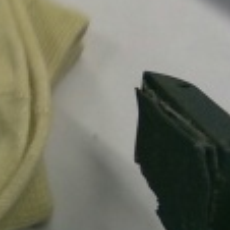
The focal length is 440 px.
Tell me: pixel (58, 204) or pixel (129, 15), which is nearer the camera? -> Pixel (58, 204).
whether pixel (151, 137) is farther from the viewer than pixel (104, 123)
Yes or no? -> No.
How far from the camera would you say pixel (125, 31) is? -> Approx. 5.9 inches.
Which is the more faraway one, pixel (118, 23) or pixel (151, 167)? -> Pixel (118, 23).
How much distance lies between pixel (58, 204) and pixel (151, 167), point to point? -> Approx. 1.5 inches.
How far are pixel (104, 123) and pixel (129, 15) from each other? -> Approx. 1.6 inches.
